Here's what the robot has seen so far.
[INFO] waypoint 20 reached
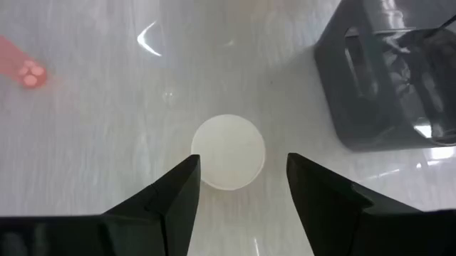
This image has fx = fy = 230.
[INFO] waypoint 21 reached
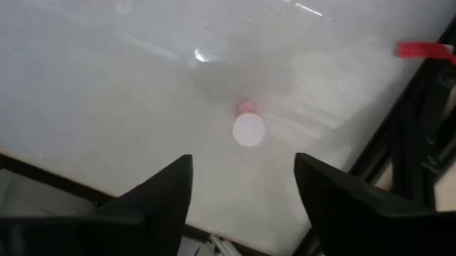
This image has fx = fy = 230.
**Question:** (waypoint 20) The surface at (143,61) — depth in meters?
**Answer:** 0.216 m.

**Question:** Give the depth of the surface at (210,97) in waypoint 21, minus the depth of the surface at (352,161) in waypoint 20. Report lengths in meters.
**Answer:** 0.034 m.

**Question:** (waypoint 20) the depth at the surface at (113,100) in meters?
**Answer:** 0.204 m.

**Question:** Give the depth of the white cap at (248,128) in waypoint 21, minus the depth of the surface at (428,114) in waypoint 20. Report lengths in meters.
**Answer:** -0.041 m.

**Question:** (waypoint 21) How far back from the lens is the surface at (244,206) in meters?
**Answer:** 0.291 m.

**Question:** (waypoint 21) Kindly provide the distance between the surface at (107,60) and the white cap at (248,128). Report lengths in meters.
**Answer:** 0.169 m.

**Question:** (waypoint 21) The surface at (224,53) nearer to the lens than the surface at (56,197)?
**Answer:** Yes.

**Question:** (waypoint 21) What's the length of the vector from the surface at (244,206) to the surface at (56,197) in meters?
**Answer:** 0.252 m.

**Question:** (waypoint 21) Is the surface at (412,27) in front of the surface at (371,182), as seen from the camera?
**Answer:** Yes.

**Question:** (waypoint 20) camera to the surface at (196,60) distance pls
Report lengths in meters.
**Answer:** 0.222 m.

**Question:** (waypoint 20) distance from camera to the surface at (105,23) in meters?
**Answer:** 0.222 m.

